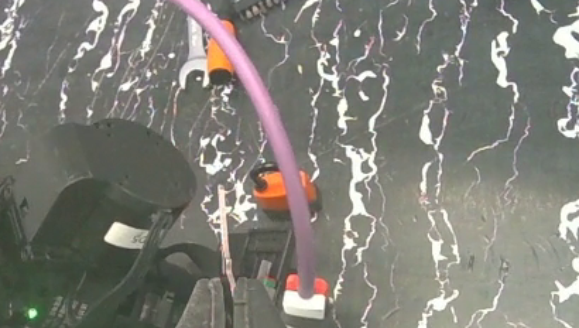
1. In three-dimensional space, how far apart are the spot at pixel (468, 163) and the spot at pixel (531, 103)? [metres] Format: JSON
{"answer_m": 0.067}
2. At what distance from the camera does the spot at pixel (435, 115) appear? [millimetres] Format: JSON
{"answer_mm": 502}
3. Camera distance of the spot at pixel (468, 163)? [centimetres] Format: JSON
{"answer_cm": 47.5}
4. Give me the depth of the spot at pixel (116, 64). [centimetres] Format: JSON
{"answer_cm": 64.4}
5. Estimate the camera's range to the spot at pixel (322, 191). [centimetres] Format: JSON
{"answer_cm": 50.1}
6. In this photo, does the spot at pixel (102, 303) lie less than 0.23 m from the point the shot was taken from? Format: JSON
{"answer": false}
